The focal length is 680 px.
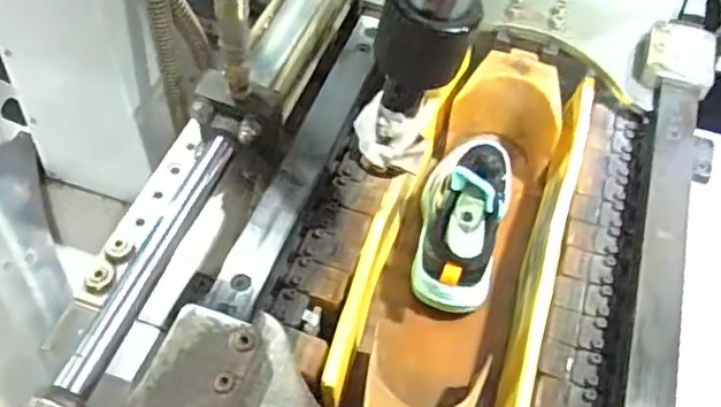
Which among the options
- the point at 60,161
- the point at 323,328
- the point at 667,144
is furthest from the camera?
the point at 60,161

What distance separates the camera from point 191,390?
0.436m

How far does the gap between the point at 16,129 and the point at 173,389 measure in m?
0.612

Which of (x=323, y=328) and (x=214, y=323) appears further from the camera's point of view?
(x=323, y=328)

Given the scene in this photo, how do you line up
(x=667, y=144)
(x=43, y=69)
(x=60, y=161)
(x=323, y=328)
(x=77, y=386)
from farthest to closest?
(x=60, y=161)
(x=43, y=69)
(x=667, y=144)
(x=323, y=328)
(x=77, y=386)

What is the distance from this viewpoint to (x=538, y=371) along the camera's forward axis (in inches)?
20.07

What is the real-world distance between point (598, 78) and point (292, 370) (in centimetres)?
44.4

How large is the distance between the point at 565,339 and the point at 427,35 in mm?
264

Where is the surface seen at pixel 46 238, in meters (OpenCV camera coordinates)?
(-0.382, 0.043, 0.831)

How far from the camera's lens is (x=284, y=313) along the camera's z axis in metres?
0.525

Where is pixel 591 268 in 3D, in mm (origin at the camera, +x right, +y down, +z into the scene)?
(191, 54, 565)

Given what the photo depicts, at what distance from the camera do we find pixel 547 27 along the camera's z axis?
0.706 metres

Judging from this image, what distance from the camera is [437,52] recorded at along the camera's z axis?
1.388 ft

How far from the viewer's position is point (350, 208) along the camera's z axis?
591 mm

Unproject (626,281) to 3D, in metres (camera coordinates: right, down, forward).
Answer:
(0.214, 0.062, 0.550)

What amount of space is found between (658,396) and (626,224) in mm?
172

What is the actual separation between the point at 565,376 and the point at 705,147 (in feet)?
0.931

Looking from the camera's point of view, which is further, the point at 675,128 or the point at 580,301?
the point at 675,128

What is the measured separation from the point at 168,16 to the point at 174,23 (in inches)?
0.60

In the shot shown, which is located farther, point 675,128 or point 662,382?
point 675,128

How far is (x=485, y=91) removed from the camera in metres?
0.692

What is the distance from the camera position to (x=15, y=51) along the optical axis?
71.8cm

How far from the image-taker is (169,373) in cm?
44.5
